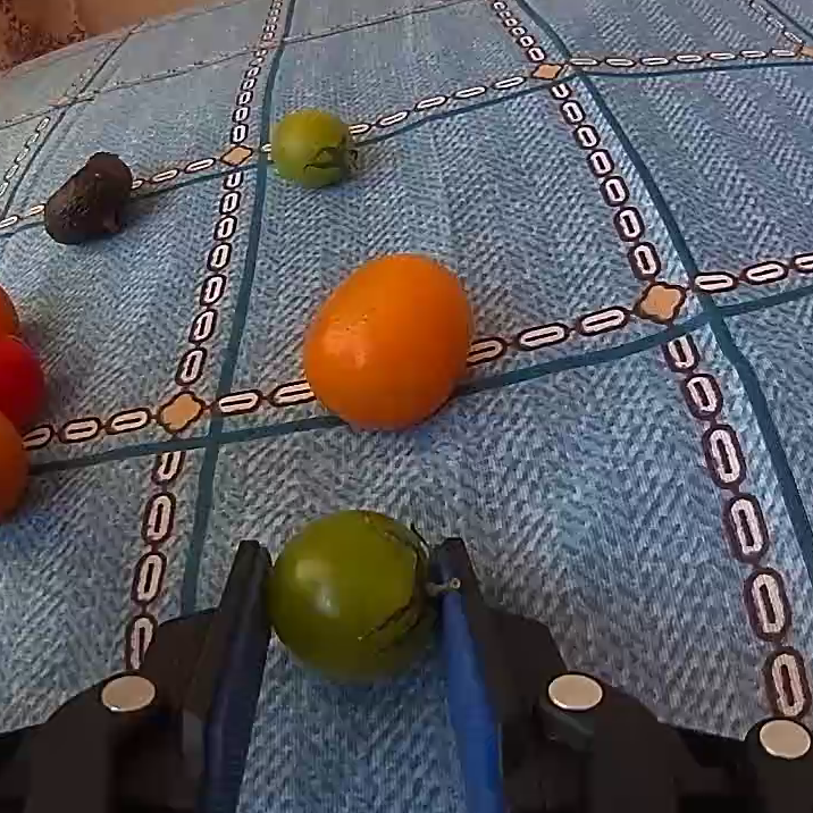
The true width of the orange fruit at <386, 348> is 3 cm.
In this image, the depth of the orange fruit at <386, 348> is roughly 14 cm.
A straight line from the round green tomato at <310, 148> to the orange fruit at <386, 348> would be 11 cm long.
